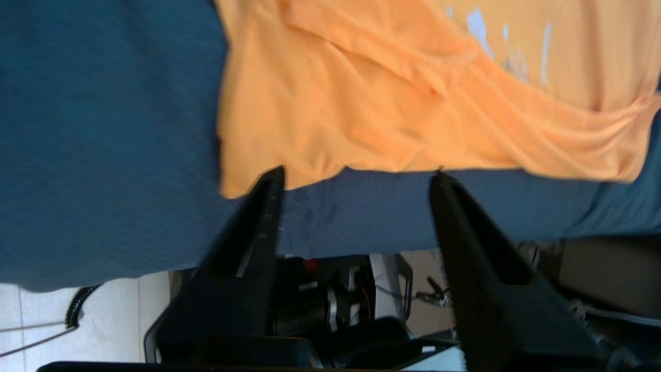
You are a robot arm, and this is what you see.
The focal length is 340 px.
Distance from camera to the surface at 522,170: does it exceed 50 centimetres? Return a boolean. False
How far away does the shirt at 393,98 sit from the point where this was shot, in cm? 26.2 centimetres
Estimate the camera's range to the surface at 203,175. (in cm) 21.7 centimetres
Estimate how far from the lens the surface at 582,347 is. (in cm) 6.8 centimetres
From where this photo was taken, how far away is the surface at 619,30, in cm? 39.0 centimetres
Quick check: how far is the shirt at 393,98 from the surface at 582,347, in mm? 220 millimetres
